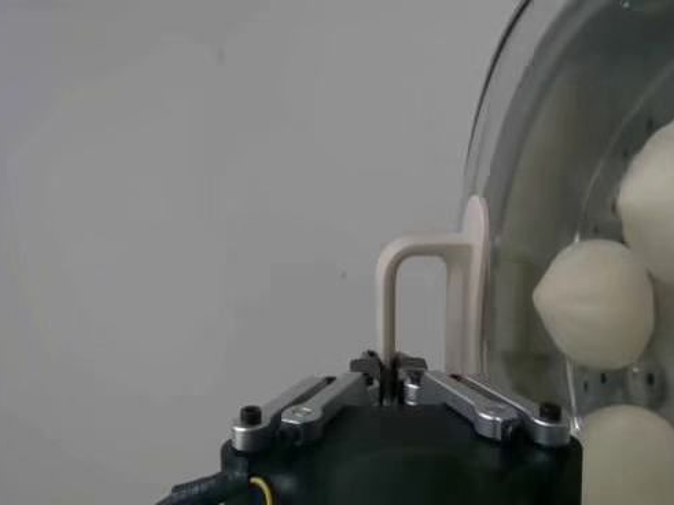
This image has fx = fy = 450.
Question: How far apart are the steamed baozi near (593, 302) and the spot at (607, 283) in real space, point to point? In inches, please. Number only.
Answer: 0.5

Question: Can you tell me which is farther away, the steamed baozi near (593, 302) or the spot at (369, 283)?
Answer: spot at (369, 283)

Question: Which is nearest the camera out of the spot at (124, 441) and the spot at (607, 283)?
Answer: spot at (607, 283)

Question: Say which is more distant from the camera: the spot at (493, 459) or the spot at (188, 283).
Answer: spot at (188, 283)

